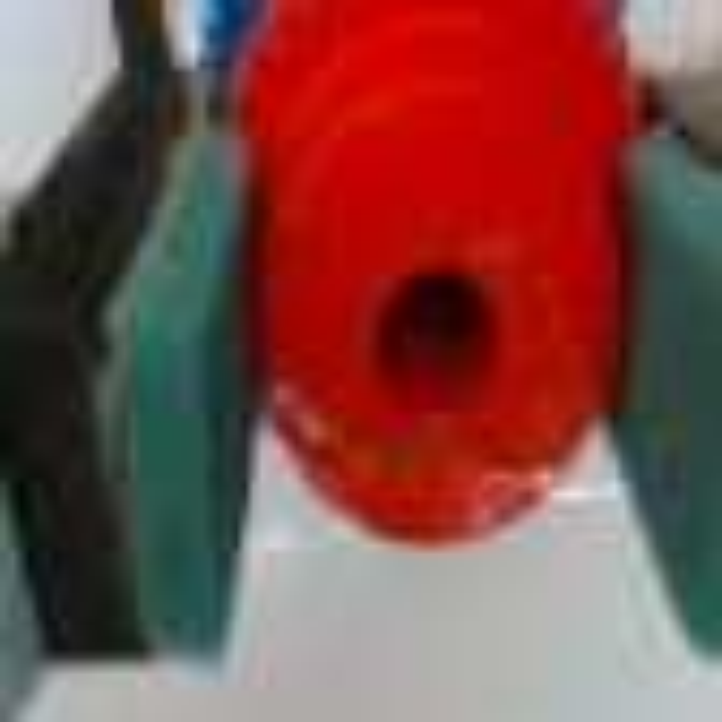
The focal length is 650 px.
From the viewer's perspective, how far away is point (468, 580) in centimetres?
41.8

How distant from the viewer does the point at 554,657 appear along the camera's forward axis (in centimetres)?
43.7

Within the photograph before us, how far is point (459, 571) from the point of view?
41.6cm

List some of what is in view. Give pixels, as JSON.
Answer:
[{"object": "red gear", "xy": [365, 219]}]
